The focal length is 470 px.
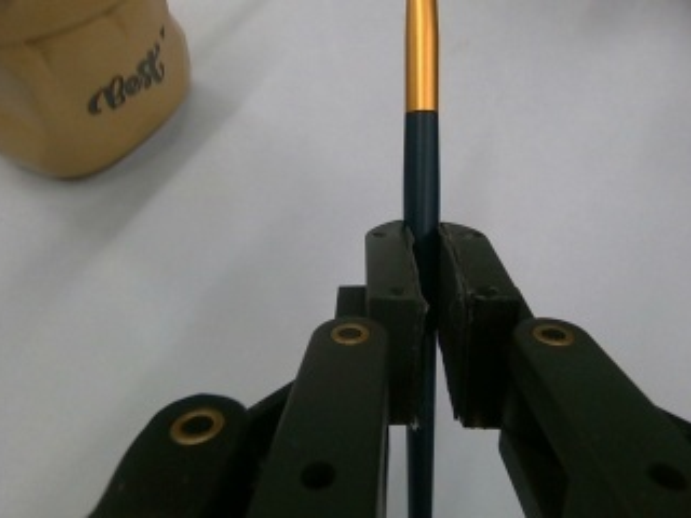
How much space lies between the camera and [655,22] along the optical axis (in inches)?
10.17

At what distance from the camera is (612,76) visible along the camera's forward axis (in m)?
0.235

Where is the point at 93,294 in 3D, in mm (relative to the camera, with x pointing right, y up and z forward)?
(-87, -12, 168)

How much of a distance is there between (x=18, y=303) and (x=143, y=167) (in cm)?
6.6

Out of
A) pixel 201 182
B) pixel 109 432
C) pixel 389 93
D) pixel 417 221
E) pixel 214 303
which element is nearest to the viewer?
pixel 417 221

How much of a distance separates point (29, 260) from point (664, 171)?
26.7cm

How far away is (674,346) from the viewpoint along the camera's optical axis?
0.171 m

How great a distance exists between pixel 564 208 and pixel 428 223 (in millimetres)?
132

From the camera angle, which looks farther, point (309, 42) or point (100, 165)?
point (309, 42)

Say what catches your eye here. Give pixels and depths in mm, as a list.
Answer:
- pot (57, 83): 149 mm

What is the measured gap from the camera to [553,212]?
0.195 m

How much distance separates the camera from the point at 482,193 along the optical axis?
7.77 inches

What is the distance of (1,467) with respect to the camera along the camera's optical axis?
143mm

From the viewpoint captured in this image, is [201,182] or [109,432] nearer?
[109,432]

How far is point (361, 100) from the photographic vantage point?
21.6 centimetres

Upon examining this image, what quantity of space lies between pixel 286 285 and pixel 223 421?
0.113 meters

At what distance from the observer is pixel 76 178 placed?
0.188 metres

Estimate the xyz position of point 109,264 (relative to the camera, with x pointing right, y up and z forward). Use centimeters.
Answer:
(-8.4, -0.2, 17.3)
